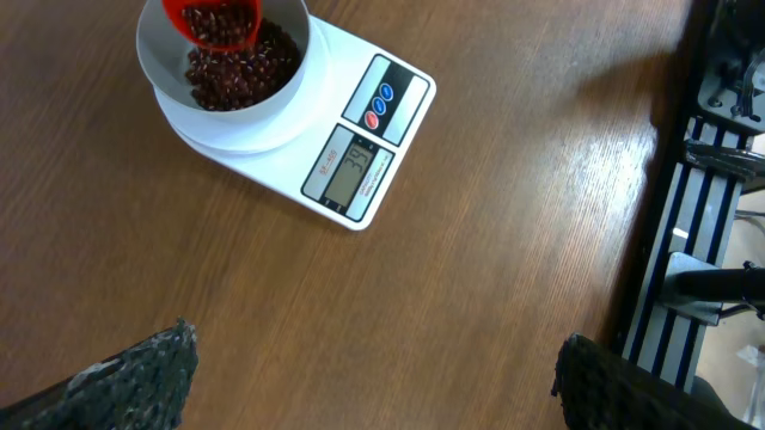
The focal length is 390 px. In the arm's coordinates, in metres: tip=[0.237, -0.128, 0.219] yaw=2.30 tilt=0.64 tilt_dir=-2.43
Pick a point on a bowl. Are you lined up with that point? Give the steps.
Bowl: at (163, 47)
Spot straight below the gripper: (379, 308)
Offset right in the picture ≈ -0.161 m
Offset up in the picture ≈ 0.191 m
Picture right, in the arm's axes = (cos(yaw), sin(yaw)) = (cos(2.30), sin(2.30)) = (-0.666, 0.746)
Picture up, in the arm's axes = (-sin(yaw), cos(yaw)) = (-0.746, -0.666)
Move = offset right · picture right + offset up · picture up = -0.161 · (-0.666, 0.746) + 0.191 · (-0.746, -0.666) = (-0.035, -0.247) m
Target = tip + move = (0.237, -0.128) + (-0.035, -0.247) = (0.202, -0.375) m
Length of the move = √((-0.035)² + (-0.247)²) = 0.249 m
Lined up (within 0.02 m)? 0.249 ≥ 0.02, so no
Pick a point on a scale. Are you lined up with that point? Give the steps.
Scale: at (323, 153)
Spot straight below the gripper: (379, 308)
Offset right in the picture ≈ -0.047 m
Offset up in the picture ≈ 0.126 m
Picture right, in the arm's axes = (cos(yaw), sin(yaw)) = (cos(2.30), sin(2.30)) = (-0.666, 0.746)
Picture up, in the arm's axes = (-sin(yaw), cos(yaw)) = (-0.746, -0.666)
Move = offset right · picture right + offset up · picture up = -0.047 · (-0.666, 0.746) + 0.126 · (-0.746, -0.666) = (-0.063, -0.119) m
Target = tip + move = (0.237, -0.128) + (-0.063, -0.119) = (0.174, -0.247) m
Length of the move = √((-0.063)² + (-0.119)²) = 0.135 m
Lined up (within 0.02 m)? 0.135 ≥ 0.02, so no
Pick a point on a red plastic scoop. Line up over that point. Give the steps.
Red plastic scoop: at (219, 31)
Spot straight below the gripper: (379, 308)
Offset right in the picture ≈ -0.123 m
Offset up in the picture ≈ 0.208 m
Picture right, in the arm's axes = (cos(yaw), sin(yaw)) = (cos(2.30), sin(2.30)) = (-0.666, 0.746)
Picture up, in the arm's axes = (-sin(yaw), cos(yaw)) = (-0.746, -0.666)
Move = offset right · picture right + offset up · picture up = -0.123 · (-0.666, 0.746) + 0.208 · (-0.746, -0.666) = (-0.073, -0.230) m
Target = tip + move = (0.237, -0.128) + (-0.073, -0.230) = (0.164, -0.358) m
Length of the move = √((-0.073)² + (-0.230)²) = 0.241 m
Lined up before the move (within 0.02 m)? 0.241 ≥ 0.02, so no
